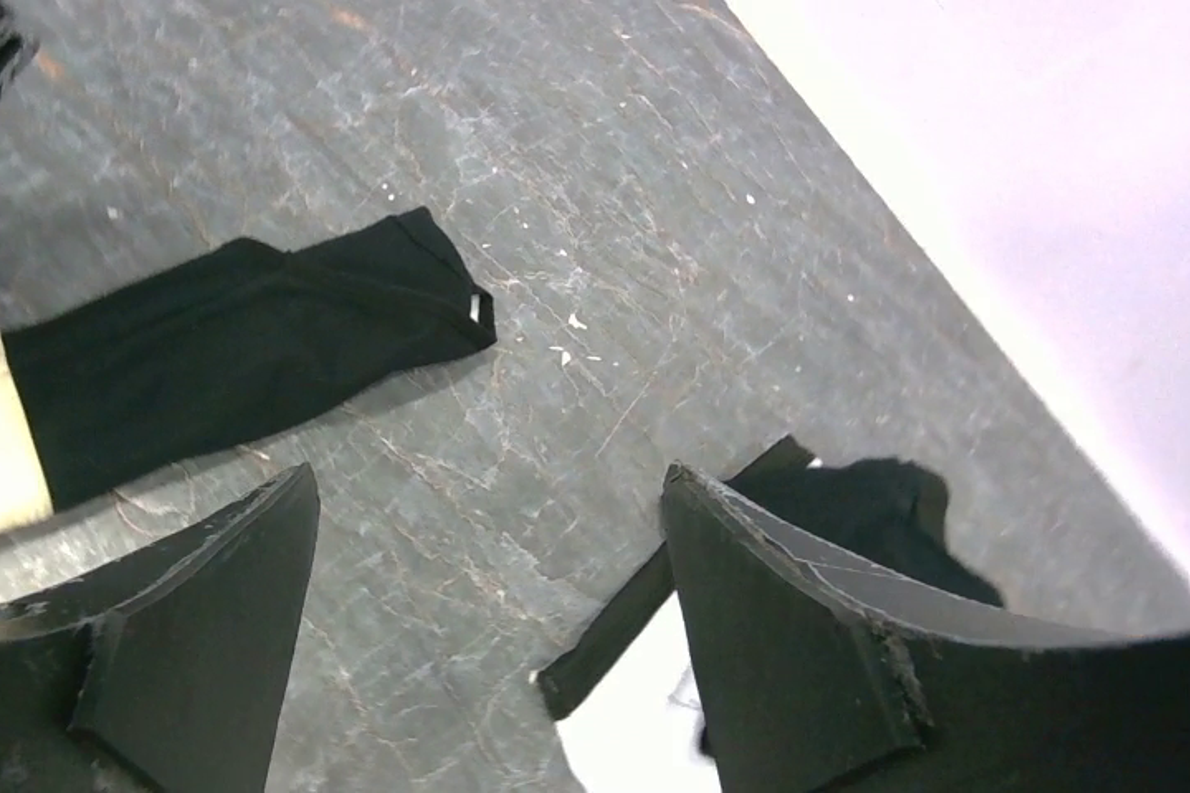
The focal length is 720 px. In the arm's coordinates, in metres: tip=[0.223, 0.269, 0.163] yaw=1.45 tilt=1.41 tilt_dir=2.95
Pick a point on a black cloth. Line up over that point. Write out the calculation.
Black cloth: pixel (220, 351)
Spot straight below the gripper: (336, 623)
Offset right in the image ≈ -0.060 m
Offset up in the image ≈ 0.089 m
Image right, in the arm's axes = (cos(yaw), sin(yaw)) = (cos(1.45), sin(1.45)) = (0.121, 0.993)
Image up, in the arm's axes = (-sin(yaw), cos(yaw)) = (-0.993, 0.121)
Move = offset right * image right + offset up * image up = -0.060 * (0.121, 0.993) + 0.089 * (-0.993, 0.121) = (-0.096, -0.049) m
Target = tip + move = (0.223, 0.269) + (-0.096, -0.049) = (0.127, 0.220) m
Distance to move = sqrt((-0.096)^2 + (-0.049)^2) = 0.108 m
Lined up before the move (within 0.02 m)? 0.108 >= 0.02, so no
